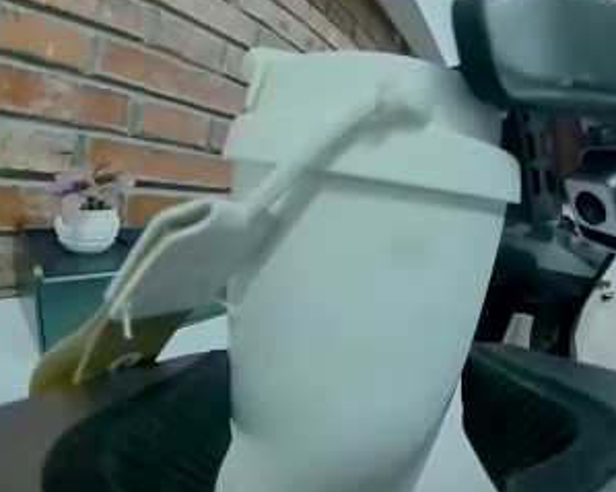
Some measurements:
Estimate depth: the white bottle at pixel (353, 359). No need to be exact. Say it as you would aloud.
Six centimetres
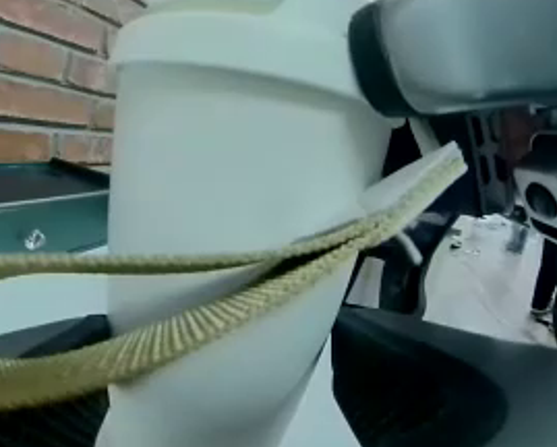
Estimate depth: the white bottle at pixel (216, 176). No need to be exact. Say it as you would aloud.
Six centimetres
